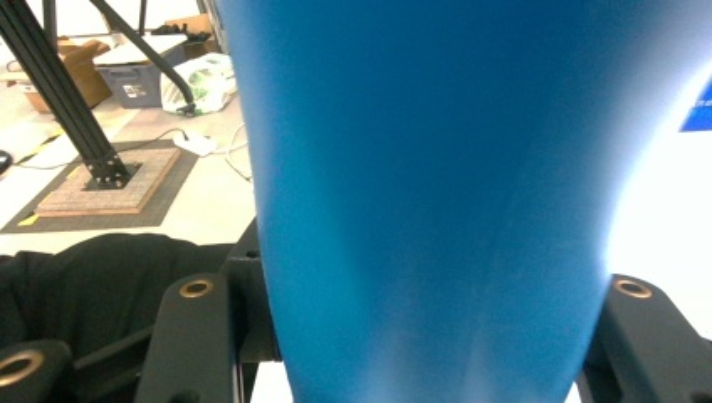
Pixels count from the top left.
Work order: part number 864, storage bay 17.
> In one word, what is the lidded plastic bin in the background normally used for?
Storage
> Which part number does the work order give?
Part number 864
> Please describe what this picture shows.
The picture shows a large, smooth blue object close to the camera between dark gripper parts, with a black metal frame, boxes and a plastic bag on a pale floor in the background.
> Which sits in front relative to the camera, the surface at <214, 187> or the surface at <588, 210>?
The surface at <588, 210>.
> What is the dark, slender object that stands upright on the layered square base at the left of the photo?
It is a black metal post, apparently part of a frame or stand.
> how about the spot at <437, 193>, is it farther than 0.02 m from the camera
Yep.
